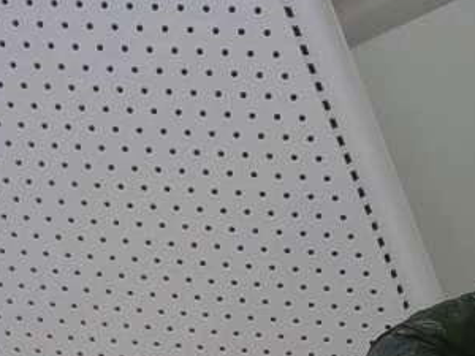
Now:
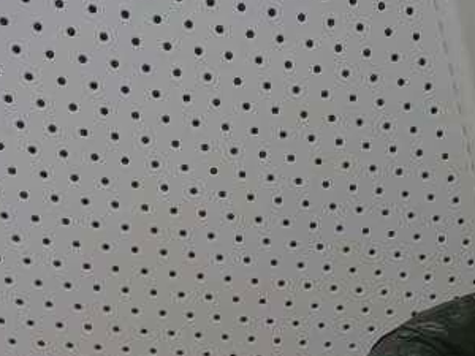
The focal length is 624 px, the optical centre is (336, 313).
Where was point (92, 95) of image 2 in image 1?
[117, 316]
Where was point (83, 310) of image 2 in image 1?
out of view
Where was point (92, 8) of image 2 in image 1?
[113, 256]
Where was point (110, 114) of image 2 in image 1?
[130, 328]
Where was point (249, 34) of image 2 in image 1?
[225, 264]
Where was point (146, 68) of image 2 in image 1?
[153, 294]
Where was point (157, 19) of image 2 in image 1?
[158, 259]
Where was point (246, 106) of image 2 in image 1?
[228, 315]
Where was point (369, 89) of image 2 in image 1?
[322, 297]
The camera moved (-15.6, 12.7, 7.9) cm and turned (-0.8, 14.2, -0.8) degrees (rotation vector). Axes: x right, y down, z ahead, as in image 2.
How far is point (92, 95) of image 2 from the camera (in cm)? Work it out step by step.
Same point in image 1: (117, 316)
Lens distortion: small
With the camera's turn undone = (117, 316) rotated by (0.8, -14.2, 0.8) degrees = (-78, 302)
Shift in y = 302 - 95 = 207 px
Pixels from centre = 302 - 313 = -11 px
Depth = (focal length · move down - pixels from centre · move ahead) / shift = (624 · 12.7 - (-11) · 7.9) / 207 = (7924.8 - (-86.9)) / 207 = 8011.7 / 207 = 38.7 cm
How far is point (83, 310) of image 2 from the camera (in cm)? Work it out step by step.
Same point in image 1: out of view, so can't triangulate
Depth by eye ≈ 42.3 cm
